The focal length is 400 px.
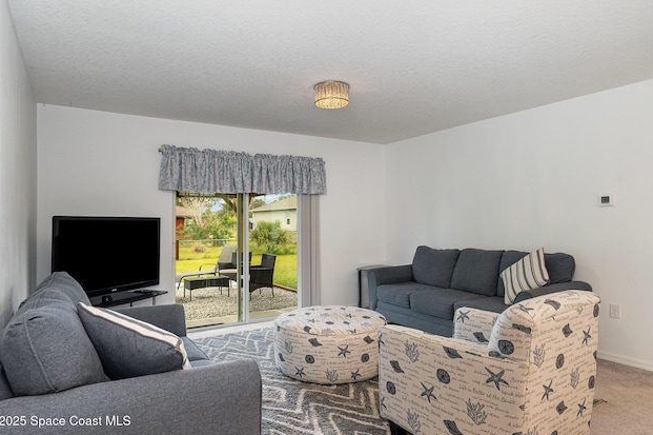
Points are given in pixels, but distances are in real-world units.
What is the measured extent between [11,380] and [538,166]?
4521 mm

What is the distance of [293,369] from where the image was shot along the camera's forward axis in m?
3.18

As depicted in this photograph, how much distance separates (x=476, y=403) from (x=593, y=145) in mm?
3083

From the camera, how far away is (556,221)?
4106mm

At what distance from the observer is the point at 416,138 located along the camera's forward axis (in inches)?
223

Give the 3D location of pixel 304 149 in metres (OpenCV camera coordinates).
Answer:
(-0.30, -0.94, 5.54)

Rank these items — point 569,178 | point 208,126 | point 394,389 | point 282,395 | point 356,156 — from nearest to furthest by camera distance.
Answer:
point 394,389 < point 282,395 < point 569,178 < point 208,126 < point 356,156

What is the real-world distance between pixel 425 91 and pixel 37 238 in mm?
3971

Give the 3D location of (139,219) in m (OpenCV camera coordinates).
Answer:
(-1.91, 0.02, 4.09)

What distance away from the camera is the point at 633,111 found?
355 cm

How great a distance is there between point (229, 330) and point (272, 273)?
0.95 meters

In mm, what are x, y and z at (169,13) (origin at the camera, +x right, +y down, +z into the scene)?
(-891, -1159, 2284)

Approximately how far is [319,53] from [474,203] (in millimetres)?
2965

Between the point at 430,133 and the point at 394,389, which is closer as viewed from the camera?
the point at 394,389

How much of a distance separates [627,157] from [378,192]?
126 inches

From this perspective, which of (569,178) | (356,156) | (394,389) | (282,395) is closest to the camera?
(394,389)

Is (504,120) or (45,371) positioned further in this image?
(504,120)

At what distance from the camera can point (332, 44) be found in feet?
8.80

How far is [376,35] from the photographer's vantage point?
2557mm

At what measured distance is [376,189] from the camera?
6.18m

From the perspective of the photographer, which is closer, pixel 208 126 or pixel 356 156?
pixel 208 126

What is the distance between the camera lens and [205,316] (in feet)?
16.3

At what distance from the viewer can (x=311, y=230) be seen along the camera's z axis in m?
5.52
